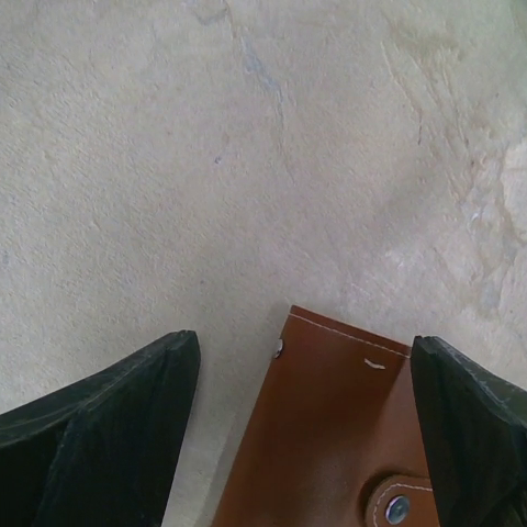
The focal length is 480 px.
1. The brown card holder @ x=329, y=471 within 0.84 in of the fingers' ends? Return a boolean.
False
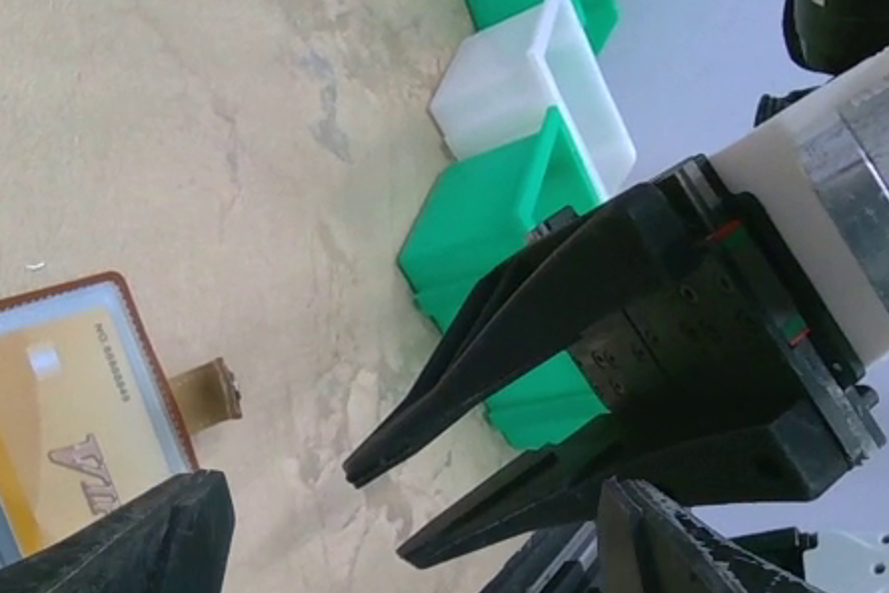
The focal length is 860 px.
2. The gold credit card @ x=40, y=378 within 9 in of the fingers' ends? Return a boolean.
True
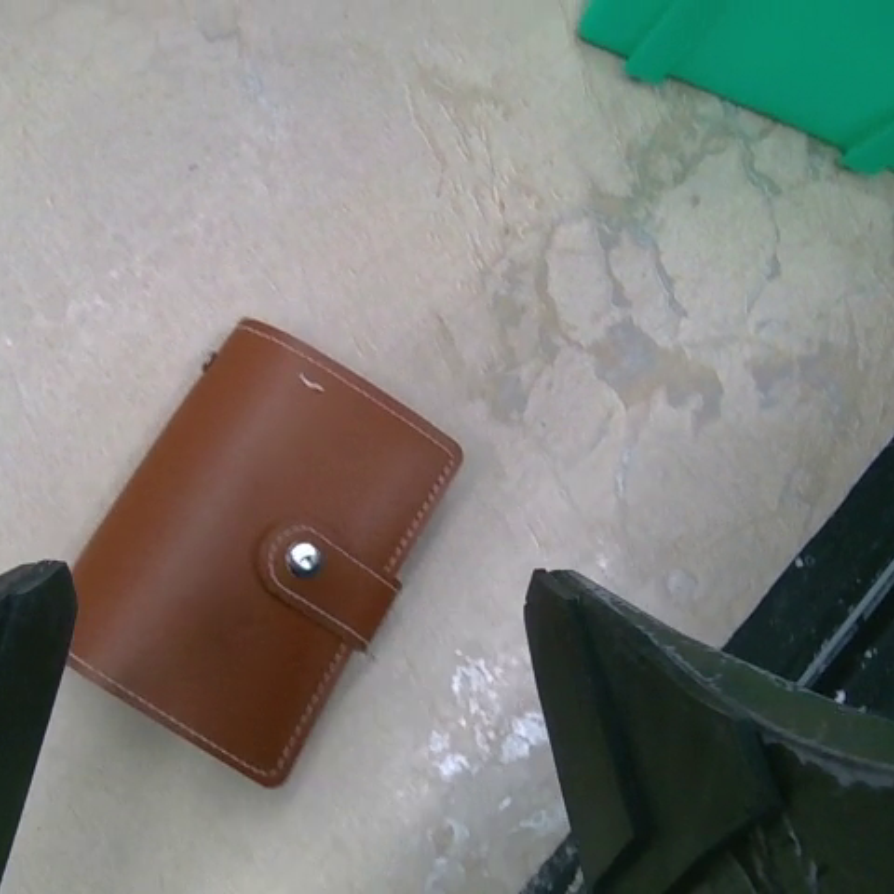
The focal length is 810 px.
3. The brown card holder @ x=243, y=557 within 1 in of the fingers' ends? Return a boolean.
False
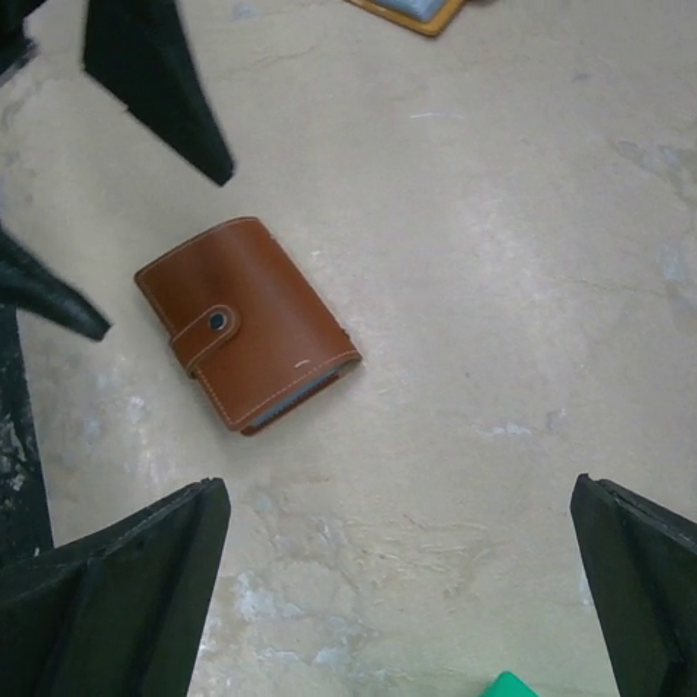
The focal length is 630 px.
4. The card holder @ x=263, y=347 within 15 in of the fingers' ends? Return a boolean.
True
